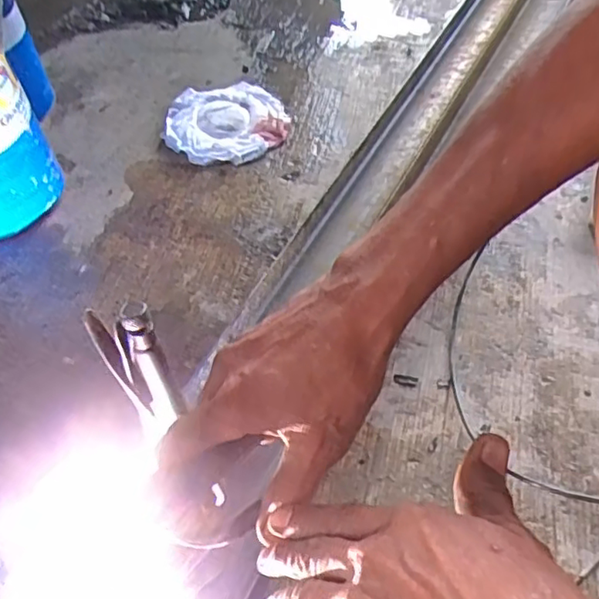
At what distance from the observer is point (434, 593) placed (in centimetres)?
21.2

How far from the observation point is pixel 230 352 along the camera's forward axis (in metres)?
0.339

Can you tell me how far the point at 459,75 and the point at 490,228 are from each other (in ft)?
2.243

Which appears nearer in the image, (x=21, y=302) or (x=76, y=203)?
(x=21, y=302)

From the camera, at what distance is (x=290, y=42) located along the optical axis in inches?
39.78

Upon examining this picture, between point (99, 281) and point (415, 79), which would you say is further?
point (415, 79)

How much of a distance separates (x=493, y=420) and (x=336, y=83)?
589 mm

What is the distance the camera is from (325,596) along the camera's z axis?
254mm

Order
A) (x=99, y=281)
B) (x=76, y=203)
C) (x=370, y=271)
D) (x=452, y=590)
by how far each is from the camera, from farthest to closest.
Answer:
(x=76, y=203) → (x=99, y=281) → (x=370, y=271) → (x=452, y=590)

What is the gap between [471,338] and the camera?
64.3 centimetres

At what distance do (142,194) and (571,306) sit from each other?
1.784 feet

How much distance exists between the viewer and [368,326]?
0.309 m

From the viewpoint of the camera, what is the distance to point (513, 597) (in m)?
0.202

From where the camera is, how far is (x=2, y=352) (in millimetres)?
660

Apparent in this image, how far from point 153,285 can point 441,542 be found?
21.35 inches

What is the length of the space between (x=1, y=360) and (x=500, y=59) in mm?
816

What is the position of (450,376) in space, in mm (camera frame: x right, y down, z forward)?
(153, 78, 617)

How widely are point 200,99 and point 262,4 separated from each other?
31.4 centimetres

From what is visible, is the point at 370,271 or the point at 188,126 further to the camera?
the point at 188,126

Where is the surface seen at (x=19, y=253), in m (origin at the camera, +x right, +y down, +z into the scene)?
(-0.344, -0.056, 0.748)

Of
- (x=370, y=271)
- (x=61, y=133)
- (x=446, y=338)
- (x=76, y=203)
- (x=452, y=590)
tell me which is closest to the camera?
(x=452, y=590)

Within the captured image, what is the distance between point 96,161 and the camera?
85.1cm

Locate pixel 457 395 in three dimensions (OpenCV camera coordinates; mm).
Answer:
(157, 95, 604)
